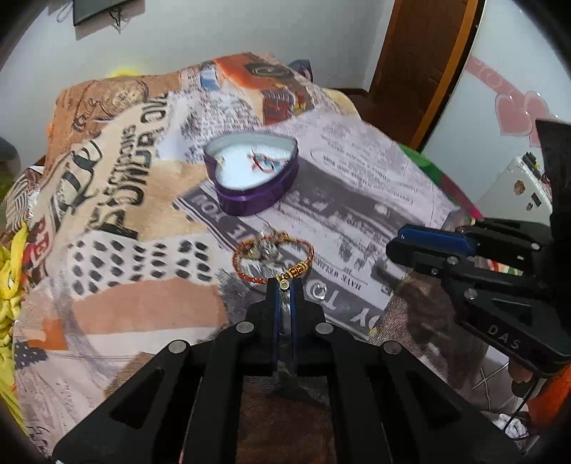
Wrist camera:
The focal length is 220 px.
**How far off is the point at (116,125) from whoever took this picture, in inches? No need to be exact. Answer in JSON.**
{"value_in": 9}

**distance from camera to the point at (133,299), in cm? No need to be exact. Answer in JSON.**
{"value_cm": 11}

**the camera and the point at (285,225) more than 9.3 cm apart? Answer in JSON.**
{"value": true}

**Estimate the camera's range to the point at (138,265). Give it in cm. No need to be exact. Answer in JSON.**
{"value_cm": 13}

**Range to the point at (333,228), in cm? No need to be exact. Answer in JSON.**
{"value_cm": 19}

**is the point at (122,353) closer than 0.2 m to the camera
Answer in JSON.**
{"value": true}

